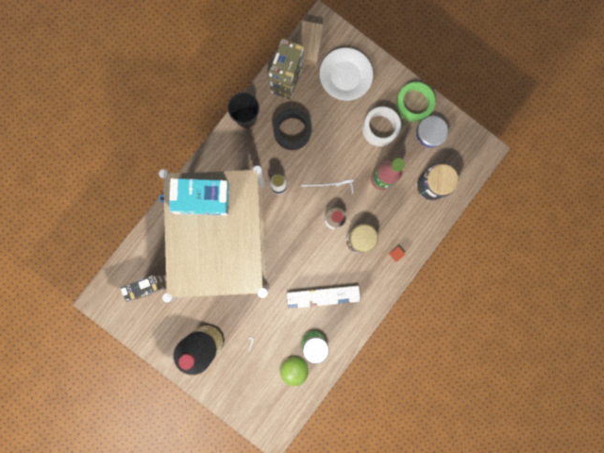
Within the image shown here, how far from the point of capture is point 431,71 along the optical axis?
228.3 centimetres

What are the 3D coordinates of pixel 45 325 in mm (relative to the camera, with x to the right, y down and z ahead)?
(-1040, 400, 2170)

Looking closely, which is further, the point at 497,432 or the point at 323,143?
the point at 497,432

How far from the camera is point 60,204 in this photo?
7.227 ft

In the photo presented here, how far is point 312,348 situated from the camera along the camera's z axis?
4.324ft

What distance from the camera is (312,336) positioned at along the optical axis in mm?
1341

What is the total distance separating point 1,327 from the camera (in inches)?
85.23

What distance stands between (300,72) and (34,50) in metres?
1.391

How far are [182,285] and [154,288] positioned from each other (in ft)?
0.340

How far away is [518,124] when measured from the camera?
2.280 metres

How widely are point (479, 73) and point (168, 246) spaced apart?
168.9 cm

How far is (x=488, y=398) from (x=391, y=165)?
1.403 metres

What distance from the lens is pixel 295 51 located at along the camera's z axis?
1327mm

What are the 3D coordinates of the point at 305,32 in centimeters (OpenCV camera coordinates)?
(0.9, -53.3, 145.1)

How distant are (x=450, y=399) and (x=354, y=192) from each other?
3.924ft

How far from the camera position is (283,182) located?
1343 mm

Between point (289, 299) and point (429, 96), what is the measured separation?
2.242 ft

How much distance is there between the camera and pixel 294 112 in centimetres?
142.9

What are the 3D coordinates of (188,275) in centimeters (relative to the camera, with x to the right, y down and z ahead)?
(-25.7, 11.0, 120.4)
